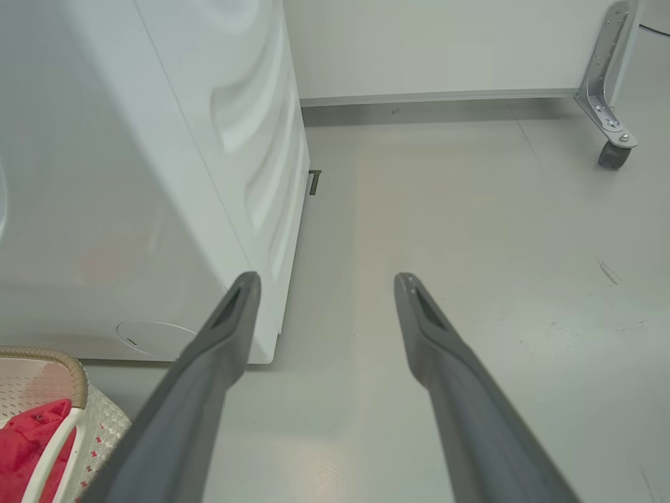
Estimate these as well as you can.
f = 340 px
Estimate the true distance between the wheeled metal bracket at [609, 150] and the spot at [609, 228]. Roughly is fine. A straight line from the wheeled metal bracket at [609, 150] to the spot at [609, 228] would be 17 centimeters long.
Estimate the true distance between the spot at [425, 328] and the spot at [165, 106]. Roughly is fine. A straight line from the spot at [425, 328] to the spot at [165, 106] would be 20 centimeters long.
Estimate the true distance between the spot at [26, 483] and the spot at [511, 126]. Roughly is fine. A straight line from the spot at [26, 483] to the spot at [511, 126] would be 94 centimeters long.
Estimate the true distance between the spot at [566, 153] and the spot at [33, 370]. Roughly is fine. A straight line from the spot at [566, 153] to the spot at [33, 370] would be 88 centimeters long.
